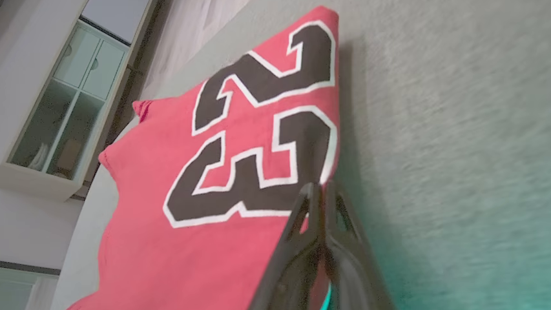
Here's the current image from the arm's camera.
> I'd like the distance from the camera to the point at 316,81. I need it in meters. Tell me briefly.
The distance between the lens and the point at 316,81 is 0.120 meters.
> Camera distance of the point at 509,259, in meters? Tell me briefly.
From the lens, the point at 509,259 is about 0.071 meters away.
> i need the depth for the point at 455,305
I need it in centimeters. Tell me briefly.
From the lens, the point at 455,305 is about 7.8 centimeters away.
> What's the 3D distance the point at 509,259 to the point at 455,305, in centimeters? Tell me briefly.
The point at 509,259 and the point at 455,305 are 1.9 centimeters apart.
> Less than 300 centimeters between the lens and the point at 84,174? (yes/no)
yes
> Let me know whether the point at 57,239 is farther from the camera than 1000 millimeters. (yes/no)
yes
